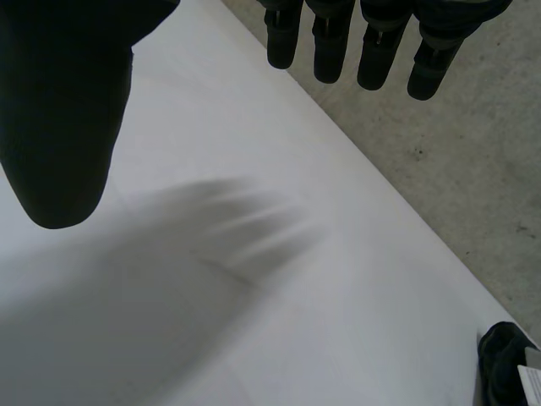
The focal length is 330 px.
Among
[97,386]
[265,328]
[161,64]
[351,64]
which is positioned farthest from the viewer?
[351,64]

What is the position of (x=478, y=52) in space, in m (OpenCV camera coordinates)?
(0.341, -0.238, 0.533)

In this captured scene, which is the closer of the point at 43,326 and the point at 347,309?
the point at 43,326

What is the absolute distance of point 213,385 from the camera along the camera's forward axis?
151mm

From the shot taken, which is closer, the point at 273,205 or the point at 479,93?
the point at 273,205

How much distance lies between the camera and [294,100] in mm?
581

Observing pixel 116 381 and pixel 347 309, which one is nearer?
pixel 116 381

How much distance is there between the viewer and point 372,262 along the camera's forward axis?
33.8 centimetres

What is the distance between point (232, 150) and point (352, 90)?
430mm

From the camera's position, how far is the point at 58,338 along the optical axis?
12.6 centimetres

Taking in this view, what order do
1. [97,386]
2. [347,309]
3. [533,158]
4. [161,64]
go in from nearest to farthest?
[97,386]
[347,309]
[161,64]
[533,158]

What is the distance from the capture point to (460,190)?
0.575 m

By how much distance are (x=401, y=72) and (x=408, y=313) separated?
0.453 meters

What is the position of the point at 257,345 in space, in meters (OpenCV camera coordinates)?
(-0.006, 0.079, 0.181)

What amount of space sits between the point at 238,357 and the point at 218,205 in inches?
4.26

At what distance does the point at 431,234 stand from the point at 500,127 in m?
0.204

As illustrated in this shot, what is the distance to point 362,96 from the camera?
2.101 ft

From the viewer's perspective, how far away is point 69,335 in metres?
0.129

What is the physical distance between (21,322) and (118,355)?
0.037 m

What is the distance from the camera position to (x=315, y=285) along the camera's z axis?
0.820ft

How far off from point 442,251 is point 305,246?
376mm

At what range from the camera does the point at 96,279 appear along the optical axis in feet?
0.491

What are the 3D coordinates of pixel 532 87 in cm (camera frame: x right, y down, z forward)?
(40.4, -17.2, 50.4)
